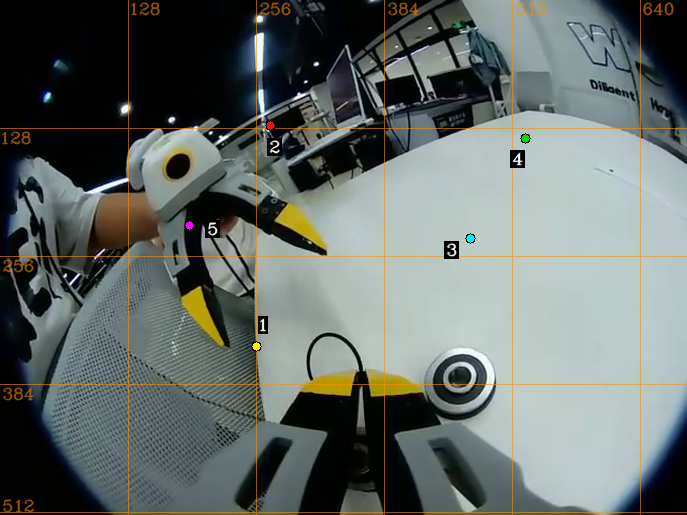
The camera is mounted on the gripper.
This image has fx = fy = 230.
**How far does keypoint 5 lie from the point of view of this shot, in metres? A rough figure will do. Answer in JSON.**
{"value_m": 0.16}

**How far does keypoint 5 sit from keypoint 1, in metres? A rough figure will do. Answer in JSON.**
{"value_m": 0.15}

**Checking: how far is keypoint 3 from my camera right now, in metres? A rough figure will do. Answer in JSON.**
{"value_m": 0.21}

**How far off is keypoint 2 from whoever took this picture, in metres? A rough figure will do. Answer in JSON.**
{"value_m": 2.82}

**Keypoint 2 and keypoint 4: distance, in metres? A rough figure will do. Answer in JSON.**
{"value_m": 3.45}

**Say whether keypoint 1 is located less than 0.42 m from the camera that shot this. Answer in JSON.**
{"value": true}

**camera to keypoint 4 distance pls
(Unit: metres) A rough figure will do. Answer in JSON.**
{"value_m": 0.37}

